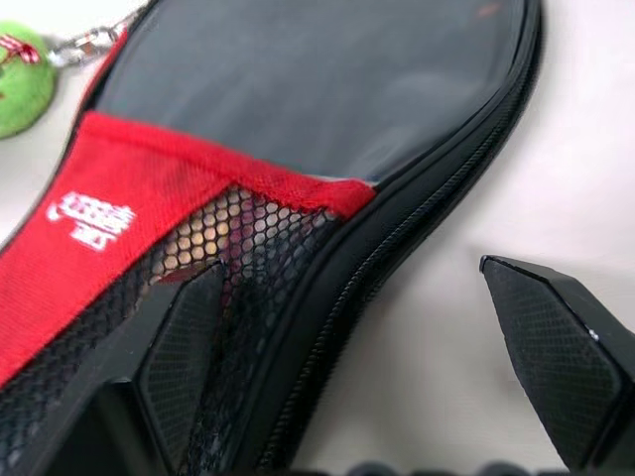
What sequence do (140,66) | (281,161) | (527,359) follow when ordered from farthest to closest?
(140,66)
(281,161)
(527,359)

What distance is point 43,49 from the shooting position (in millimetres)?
211

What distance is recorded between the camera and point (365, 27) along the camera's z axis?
0.145 metres

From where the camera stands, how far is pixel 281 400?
0.092 metres

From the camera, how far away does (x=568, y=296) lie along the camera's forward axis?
73mm

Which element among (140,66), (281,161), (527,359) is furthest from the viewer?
(140,66)

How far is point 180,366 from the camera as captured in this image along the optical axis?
0.071 meters

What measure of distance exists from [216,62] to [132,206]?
0.067 m

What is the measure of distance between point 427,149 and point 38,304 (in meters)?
0.126

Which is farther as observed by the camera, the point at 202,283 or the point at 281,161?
the point at 281,161

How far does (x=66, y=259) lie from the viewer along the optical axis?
12.3 cm

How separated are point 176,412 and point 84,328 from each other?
0.056m

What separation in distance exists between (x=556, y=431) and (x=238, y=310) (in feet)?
0.235

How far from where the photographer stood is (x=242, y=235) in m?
0.108

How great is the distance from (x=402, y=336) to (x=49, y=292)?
10.7cm

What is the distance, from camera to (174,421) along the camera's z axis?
0.068 m

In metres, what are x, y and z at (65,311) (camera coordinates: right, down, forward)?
(-0.072, 0.022, 0.112)

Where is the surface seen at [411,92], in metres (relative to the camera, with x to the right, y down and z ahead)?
(0.031, -0.046, 0.126)

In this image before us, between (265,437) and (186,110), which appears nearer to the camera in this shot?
(265,437)

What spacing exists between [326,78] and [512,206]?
0.243 feet

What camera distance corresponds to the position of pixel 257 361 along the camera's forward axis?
9.1cm

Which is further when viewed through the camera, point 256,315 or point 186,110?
point 186,110

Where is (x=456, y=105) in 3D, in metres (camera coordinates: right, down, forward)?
(0.045, -0.041, 0.122)
